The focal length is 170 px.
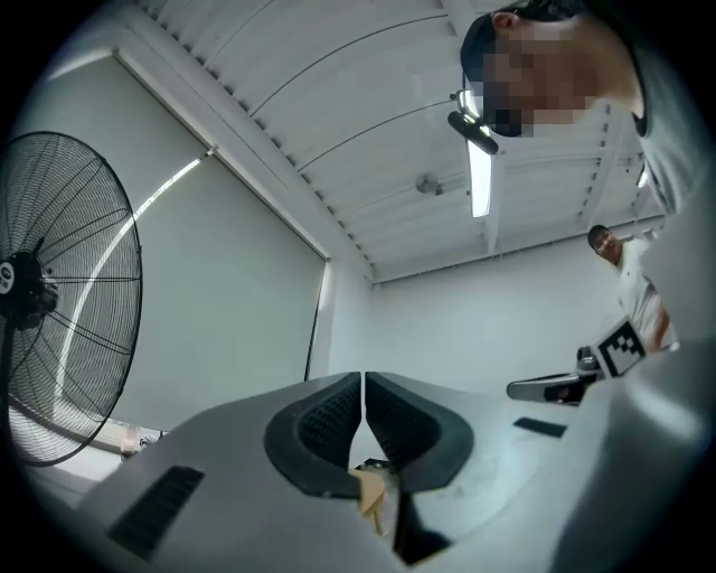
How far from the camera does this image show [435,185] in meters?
1.24

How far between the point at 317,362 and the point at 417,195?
2.09 meters

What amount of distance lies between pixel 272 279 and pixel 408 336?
1.91 metres

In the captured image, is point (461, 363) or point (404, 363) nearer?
point (461, 363)

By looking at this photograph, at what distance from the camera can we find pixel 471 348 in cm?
184.2

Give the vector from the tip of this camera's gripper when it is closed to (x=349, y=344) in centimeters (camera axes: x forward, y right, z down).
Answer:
(178.7, -10.7, 61.9)

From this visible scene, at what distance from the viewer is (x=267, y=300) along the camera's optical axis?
1346 millimetres

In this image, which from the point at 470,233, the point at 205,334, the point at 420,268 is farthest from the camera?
the point at 420,268

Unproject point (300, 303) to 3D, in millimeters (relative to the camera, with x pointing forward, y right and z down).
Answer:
(1685, -599, 179)

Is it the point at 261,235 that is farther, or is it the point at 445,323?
the point at 445,323

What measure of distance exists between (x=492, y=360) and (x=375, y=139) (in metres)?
2.76

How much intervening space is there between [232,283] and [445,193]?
88.94 inches

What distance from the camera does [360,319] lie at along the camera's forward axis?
7.536 feet

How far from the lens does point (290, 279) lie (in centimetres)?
163.1

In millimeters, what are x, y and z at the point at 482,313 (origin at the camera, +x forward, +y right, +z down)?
(1968, 1696, 373)

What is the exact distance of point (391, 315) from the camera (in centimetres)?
258.7

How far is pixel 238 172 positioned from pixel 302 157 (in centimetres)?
63.4

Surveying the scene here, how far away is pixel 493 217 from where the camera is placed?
1.60 meters

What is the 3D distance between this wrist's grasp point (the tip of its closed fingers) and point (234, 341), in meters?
1.30

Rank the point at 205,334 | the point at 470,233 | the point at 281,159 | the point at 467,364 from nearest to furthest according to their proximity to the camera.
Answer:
the point at 205,334, the point at 281,159, the point at 467,364, the point at 470,233

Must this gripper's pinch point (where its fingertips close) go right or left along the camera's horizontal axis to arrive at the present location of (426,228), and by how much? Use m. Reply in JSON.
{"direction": "right", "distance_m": 0.912}

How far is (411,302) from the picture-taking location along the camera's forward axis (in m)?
2.53

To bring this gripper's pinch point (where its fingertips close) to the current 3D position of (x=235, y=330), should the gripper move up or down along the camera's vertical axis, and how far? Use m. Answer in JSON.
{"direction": "down", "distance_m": 0.264}

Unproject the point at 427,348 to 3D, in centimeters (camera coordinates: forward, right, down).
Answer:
(209.4, 94.1, 83.8)

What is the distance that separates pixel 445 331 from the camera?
209.6 cm

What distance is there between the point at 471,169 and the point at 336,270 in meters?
1.77

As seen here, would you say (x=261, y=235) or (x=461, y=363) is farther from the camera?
(x=461, y=363)
